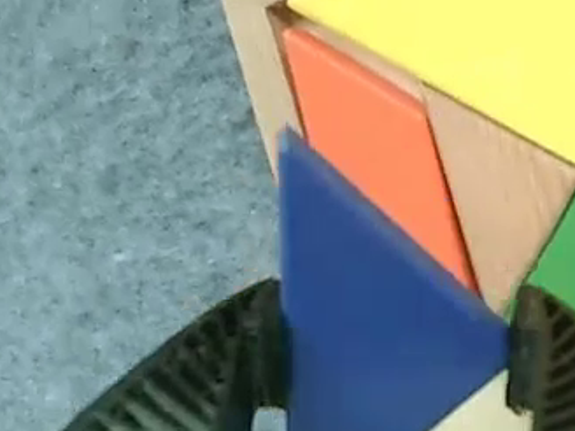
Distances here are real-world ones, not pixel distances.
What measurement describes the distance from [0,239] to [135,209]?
52mm

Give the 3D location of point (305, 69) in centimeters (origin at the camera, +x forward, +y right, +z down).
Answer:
(15.5, 0.4, -2.9)

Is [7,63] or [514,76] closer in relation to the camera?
[514,76]

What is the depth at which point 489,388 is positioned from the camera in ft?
0.506

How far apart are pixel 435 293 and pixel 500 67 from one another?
41mm

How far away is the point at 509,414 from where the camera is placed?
152 mm

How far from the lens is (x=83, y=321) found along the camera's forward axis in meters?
0.218

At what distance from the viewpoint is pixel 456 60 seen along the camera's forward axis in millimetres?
138

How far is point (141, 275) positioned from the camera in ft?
0.669

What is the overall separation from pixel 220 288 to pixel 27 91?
0.077 meters

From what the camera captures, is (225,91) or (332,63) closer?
(332,63)

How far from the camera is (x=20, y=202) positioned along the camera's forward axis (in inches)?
8.83

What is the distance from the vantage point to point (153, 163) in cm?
19.5

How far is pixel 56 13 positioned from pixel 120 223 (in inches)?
2.20

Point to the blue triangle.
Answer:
(363,367)

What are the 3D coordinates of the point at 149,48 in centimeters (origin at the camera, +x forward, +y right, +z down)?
(19.0, -3.3, -4.0)

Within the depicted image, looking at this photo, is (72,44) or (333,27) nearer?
(333,27)

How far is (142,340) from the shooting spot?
0.208 meters
